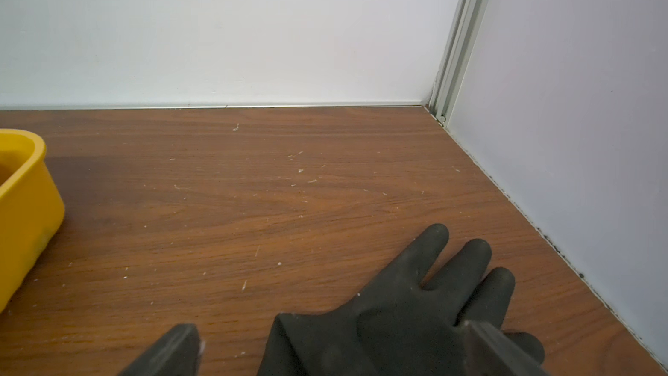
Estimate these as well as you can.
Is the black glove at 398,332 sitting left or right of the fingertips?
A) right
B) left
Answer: A
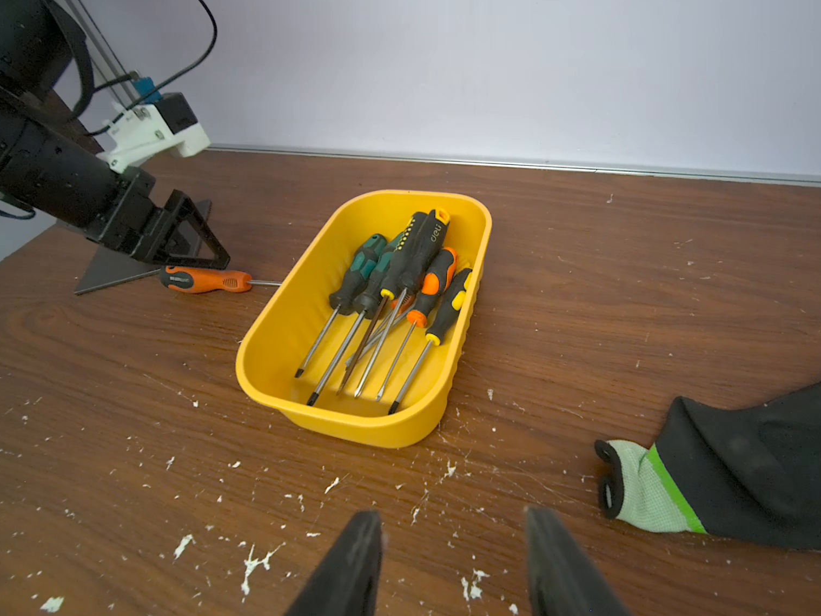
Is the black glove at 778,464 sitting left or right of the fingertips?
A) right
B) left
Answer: A
